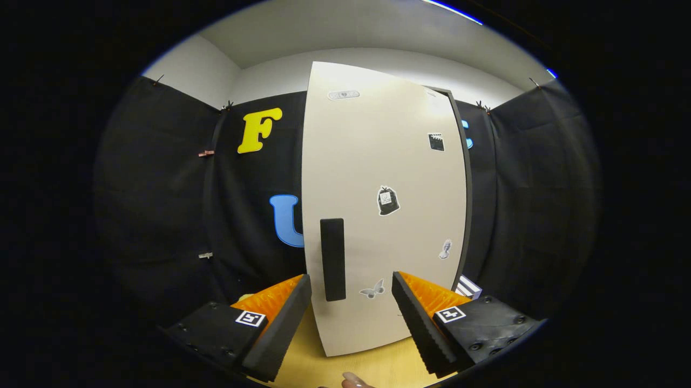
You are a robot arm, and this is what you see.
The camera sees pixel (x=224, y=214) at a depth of 793 mm.
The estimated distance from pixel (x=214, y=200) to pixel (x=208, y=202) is 41 mm.
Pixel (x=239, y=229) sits 796 mm from the camera.
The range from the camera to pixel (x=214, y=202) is 775 mm.
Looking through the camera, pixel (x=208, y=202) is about 760 mm away.
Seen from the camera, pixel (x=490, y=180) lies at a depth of 806 mm.
